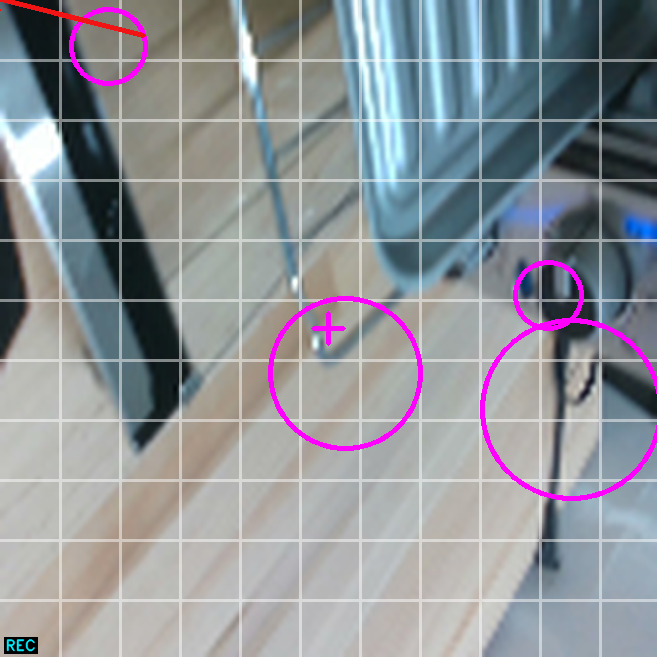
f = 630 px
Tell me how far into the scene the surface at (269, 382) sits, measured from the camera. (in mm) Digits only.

330

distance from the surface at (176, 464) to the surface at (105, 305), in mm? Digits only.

103

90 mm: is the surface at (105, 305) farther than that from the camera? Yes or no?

Yes.

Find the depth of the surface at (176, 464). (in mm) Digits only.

301

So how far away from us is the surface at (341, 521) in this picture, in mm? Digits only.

403

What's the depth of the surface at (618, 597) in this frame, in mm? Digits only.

642

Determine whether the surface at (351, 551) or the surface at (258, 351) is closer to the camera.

surface at (258, 351)

